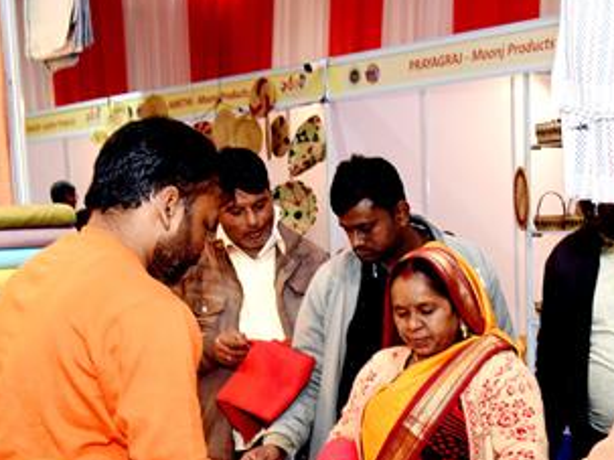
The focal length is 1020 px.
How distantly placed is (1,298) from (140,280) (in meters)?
0.32

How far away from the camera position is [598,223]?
3319 millimetres

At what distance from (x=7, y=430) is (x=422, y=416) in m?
1.08

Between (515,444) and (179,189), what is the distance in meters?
1.11

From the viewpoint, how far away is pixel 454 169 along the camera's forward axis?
7021mm

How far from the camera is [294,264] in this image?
395cm

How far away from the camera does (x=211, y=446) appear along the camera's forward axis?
3.55 m

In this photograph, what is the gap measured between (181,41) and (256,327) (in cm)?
773

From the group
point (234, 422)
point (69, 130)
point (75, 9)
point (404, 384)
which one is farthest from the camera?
point (69, 130)

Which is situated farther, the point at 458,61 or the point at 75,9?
the point at 458,61

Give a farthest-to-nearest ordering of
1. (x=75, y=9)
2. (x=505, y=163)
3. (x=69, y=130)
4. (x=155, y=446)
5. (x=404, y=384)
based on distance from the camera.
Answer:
(x=69, y=130)
(x=505, y=163)
(x=75, y=9)
(x=404, y=384)
(x=155, y=446)

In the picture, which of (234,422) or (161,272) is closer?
(161,272)

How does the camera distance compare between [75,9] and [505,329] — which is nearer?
[505,329]

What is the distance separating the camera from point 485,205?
687 cm

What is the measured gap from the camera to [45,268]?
6.13ft

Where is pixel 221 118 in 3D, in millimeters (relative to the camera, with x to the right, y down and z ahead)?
(-746, -979, 9309)

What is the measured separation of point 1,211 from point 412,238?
128cm

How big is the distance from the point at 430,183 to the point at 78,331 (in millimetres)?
5646

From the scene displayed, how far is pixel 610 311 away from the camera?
318 cm

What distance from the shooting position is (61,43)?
4.47m

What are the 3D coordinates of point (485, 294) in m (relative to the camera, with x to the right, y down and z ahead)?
(0.48, 0.18, 2.72)

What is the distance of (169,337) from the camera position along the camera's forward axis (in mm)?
1741

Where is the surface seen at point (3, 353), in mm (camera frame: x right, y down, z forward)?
(-549, 227, 1883)
